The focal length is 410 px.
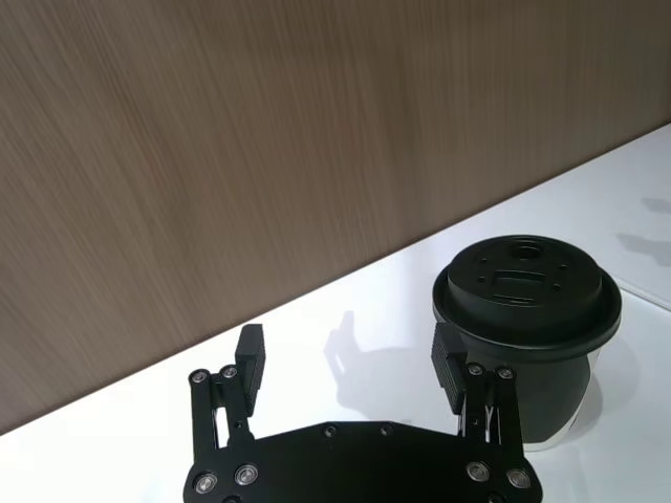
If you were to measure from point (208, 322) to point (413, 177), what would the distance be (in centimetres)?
25.3

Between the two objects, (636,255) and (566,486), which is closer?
(566,486)

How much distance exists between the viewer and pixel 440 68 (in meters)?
0.398

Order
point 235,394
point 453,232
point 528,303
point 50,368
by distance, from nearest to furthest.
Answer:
point 235,394 < point 528,303 < point 50,368 < point 453,232

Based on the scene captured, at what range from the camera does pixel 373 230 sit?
43.7 cm

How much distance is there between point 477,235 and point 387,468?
37.5 centimetres

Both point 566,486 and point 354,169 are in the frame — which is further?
point 354,169

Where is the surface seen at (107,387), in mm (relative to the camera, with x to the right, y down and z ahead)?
(-204, 120, 367)

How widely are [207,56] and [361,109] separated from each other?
14.1 centimetres

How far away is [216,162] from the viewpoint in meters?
0.337

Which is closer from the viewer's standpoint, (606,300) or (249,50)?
(606,300)

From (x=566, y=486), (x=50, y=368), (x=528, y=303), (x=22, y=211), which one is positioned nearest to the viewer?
(x=528, y=303)

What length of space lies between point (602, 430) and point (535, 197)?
316mm

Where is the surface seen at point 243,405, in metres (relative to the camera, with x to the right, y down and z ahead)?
(-0.032, 0.053, 0.143)

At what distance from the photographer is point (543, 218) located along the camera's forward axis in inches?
17.59

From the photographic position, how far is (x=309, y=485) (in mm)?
103

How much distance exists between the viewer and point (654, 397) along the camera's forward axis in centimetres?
24.8

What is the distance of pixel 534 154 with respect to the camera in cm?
50.3

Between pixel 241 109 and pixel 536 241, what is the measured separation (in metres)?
0.239

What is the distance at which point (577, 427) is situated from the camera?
0.800 ft

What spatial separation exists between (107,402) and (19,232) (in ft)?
0.519

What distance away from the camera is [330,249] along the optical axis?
0.422 meters

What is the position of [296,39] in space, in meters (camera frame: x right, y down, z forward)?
(-0.031, -0.172, 0.329)
